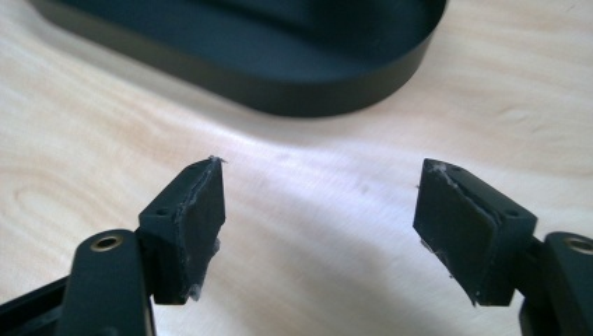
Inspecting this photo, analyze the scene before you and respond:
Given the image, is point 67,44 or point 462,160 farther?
point 67,44

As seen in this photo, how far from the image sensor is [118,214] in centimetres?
14.3

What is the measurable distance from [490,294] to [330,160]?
91mm

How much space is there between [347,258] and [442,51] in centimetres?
13.6

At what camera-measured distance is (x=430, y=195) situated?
0.093 metres

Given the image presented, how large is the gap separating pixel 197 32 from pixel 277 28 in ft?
0.166

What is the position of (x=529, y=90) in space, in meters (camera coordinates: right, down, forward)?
(0.128, -0.042, 0.165)

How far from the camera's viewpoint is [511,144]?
0.495 feet

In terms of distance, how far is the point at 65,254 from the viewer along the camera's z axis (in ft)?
0.445

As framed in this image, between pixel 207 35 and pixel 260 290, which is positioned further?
pixel 207 35

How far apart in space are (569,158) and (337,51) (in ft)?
0.428

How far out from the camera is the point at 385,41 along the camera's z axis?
7.17 inches

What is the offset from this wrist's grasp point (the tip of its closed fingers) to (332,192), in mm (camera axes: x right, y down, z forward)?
(8, 5, 31)

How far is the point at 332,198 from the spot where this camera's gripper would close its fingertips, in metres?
0.032

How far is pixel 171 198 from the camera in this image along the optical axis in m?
0.075

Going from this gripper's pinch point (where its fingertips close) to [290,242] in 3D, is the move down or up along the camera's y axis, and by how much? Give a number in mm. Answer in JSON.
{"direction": "down", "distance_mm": 27}

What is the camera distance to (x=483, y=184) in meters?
0.081

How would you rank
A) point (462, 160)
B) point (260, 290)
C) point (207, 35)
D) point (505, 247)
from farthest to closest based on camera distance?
point (207, 35) → point (462, 160) → point (260, 290) → point (505, 247)

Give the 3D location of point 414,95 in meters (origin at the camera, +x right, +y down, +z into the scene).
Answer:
(0.065, -0.039, 0.167)

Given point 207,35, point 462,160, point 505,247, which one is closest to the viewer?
point 505,247

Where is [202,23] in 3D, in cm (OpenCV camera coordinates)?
(-6.1, -9.3, 19.6)

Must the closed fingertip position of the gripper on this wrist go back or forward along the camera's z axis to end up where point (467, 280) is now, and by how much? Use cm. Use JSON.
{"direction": "back", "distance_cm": 3.7}

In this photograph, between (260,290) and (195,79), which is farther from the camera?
(195,79)

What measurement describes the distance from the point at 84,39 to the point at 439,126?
0.742 feet

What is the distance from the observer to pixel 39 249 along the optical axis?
13.7cm

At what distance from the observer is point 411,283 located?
124 millimetres
